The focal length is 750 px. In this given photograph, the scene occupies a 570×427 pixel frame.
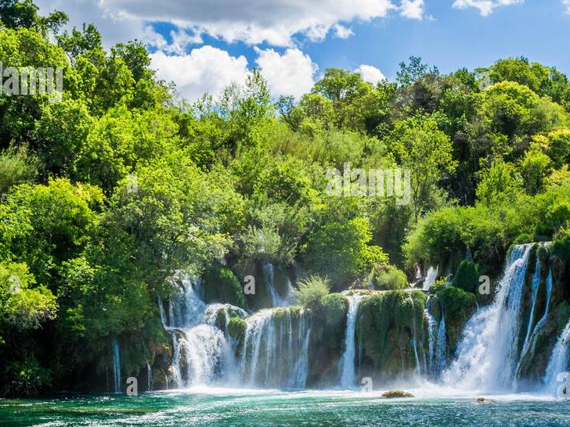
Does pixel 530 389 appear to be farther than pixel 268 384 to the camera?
No

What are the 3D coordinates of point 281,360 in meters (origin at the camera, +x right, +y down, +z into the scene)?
(-0.16, 7.46, 38.12)

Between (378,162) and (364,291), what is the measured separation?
21417 mm

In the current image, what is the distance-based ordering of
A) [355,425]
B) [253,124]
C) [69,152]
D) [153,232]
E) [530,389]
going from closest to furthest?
[355,425], [530,389], [153,232], [69,152], [253,124]

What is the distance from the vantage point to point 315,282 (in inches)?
1533

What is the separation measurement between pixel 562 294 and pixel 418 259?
16.8 meters

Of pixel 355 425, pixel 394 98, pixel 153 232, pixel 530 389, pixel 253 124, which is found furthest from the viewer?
pixel 394 98

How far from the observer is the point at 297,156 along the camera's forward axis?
2360 inches

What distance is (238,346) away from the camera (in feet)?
127

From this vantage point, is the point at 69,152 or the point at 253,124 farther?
the point at 253,124

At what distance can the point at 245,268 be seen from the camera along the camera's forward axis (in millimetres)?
45606

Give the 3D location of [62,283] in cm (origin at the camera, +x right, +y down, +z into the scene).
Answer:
(-1001, 318, 3511)

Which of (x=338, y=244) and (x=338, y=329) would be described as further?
(x=338, y=244)

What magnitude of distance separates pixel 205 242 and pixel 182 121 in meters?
28.0

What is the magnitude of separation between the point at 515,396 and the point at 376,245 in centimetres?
2463

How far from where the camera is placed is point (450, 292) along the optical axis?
36.5m

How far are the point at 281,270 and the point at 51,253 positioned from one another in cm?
1532

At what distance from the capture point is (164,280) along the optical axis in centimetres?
3792

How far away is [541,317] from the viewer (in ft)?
108

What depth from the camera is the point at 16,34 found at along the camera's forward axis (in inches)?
1886

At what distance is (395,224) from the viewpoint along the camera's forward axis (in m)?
53.3

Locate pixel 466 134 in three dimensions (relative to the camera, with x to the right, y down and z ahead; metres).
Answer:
(16.32, -7.11, 66.11)

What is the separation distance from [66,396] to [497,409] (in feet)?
60.4
